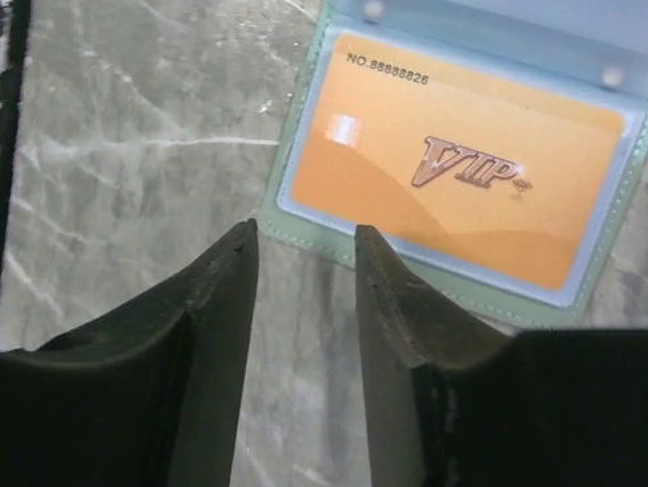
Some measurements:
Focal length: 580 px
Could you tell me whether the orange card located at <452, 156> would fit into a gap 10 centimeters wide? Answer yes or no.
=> yes
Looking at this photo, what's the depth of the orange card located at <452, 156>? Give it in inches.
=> It's about 6.7 inches away.
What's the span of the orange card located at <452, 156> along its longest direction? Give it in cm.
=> 8.7 centimeters.
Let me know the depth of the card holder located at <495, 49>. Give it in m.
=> It's 0.167 meters away.
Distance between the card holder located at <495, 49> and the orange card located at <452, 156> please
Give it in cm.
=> Roughly 3.3 centimeters.
